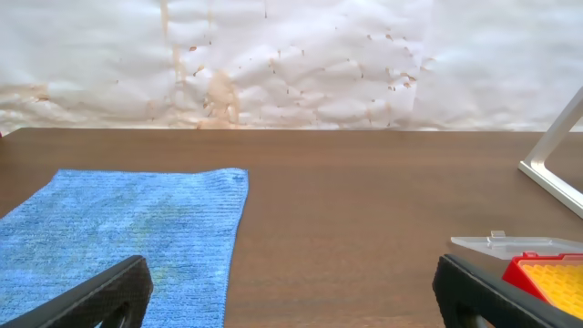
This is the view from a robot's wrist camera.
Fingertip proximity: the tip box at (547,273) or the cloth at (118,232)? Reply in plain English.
The tip box is closer.
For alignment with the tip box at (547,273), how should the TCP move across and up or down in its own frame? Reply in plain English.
It's 21.4 cm right and 11.8 cm down.
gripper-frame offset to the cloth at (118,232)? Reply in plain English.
It's 20.9 cm left, 15.2 cm down and 19.1 cm forward.
